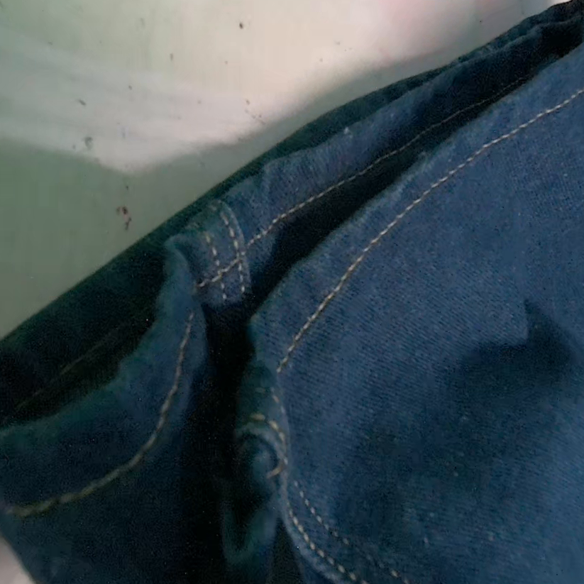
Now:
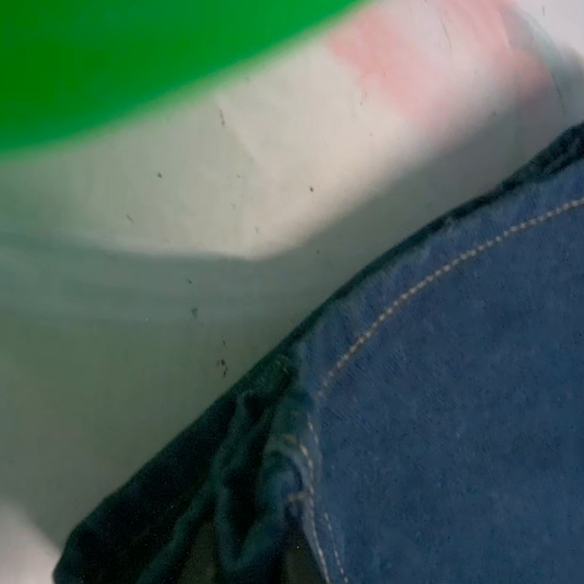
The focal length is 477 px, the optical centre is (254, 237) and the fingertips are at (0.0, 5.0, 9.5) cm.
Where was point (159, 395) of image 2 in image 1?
[40, 237]
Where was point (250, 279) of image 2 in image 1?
[162, 116]
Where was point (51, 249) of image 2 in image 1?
out of view
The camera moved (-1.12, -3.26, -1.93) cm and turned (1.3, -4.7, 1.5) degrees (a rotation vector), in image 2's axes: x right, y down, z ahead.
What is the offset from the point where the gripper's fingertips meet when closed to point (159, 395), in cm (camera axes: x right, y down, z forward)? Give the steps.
Match in image 1: (40, 237)
Lens distortion: small
Corrected for the turn = (40, 237) rotated by (-1.3, 4.7, -1.5) degrees = (86, 253)
Shift in y = 253 - 395 = -142 px
Pixels from centre = 253 - 237 = 16 px
Depth = (focal length · move down - pixels from centre · move ahead) / shift = (477 · (-3.26) - 16 · (-1.93)) / (-142) = (-1555.02 - (-30.88)) / (-142) = -1524.14 / (-142) = 10.7 cm
Right of the camera ≈ -2.2 cm
Down from the camera ≈ 3.3 cm
From the fingertips = (right, down, depth) - fingertips = (-2.2, 3.3, 10.7) - (0.0, 5.0, 9.5) = (-2.2, -1.7, 1.2) cm
Between the fingers? no
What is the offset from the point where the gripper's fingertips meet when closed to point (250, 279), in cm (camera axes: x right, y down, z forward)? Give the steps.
Match in image 1: (162, 116)
Lens distortion: small
Corrected for the turn = (162, 116) rotated by (-1.3, 4.7, -1.5) degrees = (199, 131)
Shift in y = 131 - 279 = -148 px
Pixels from centre = 131 - 237 = -106 px
Depth = (focal length · move down - pixels from centre · move ahead) / shift = (477 · (-3.26) - (-106) · (-1.93)) / (-148) = (-1555.02 - 204.58) / (-148) = -1759.6 / (-148) = 11.9 cm
Right of the camera = (x - centre x) · depth / focal length = (250 - 254) · 11.9 / 477 = -0.1 cm
Down from the camera = (y - centre y) · depth / focal length = (279 - 237) · 11.9 / 477 = 1.0 cm
From the fingertips = (right, down, depth) - fingertips = (-0.1, 1.0, 11.9) - (0.0, 5.0, 9.5) = (-0.1, -4.0, 2.4) cm
Between the fingers? no
